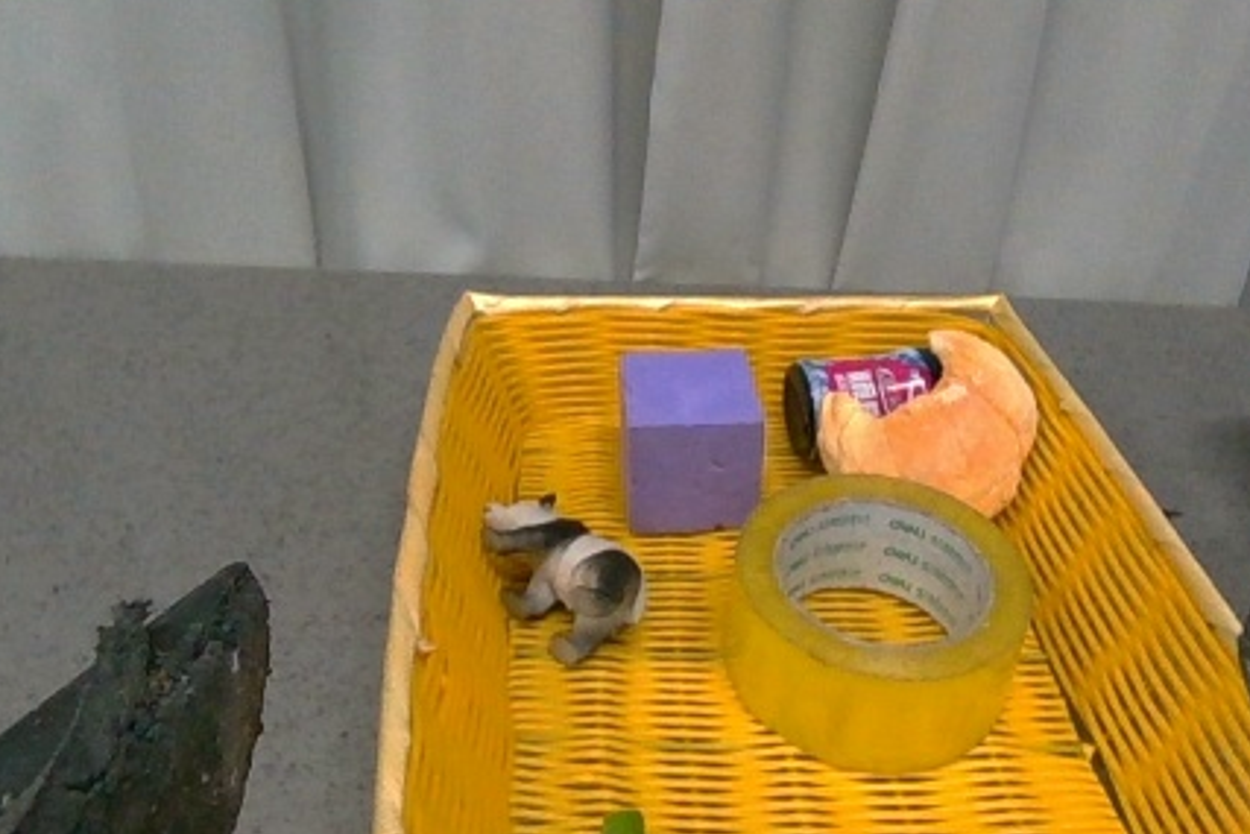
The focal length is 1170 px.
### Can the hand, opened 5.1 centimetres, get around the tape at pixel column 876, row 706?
No.

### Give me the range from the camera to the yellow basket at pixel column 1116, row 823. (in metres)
About 0.401 metres.

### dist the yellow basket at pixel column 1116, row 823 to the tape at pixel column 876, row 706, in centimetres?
Around 9.4 centimetres, point to point.

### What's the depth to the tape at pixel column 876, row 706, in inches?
15.6 inches from the camera.

